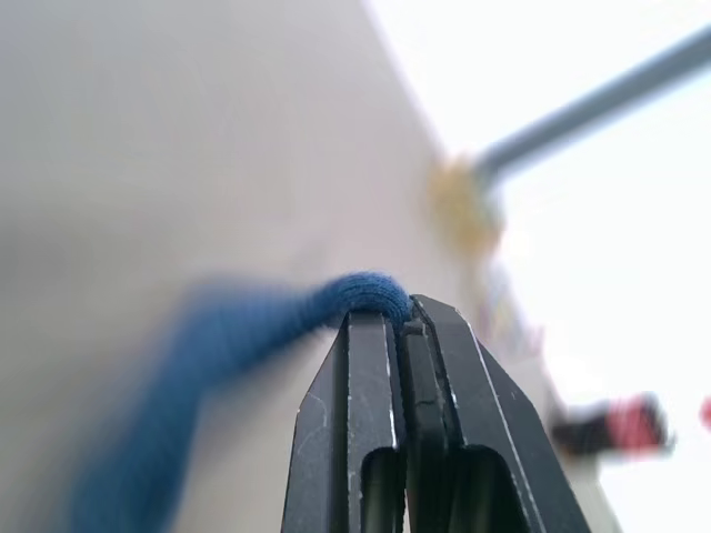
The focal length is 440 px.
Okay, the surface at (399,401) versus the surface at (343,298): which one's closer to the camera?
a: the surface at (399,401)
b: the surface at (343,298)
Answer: a
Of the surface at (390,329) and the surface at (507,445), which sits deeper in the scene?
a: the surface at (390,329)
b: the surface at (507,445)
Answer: a
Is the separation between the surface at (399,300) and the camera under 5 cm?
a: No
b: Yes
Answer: a
